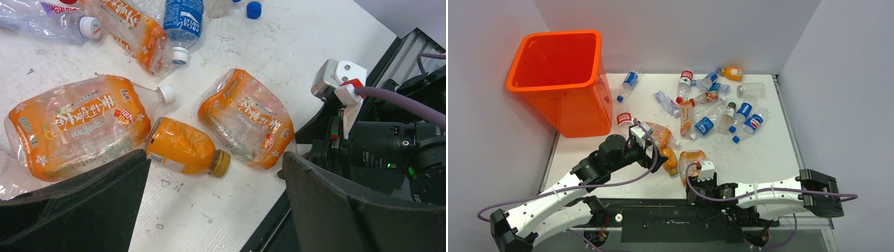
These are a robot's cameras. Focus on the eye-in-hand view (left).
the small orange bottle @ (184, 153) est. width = 6.5 cm
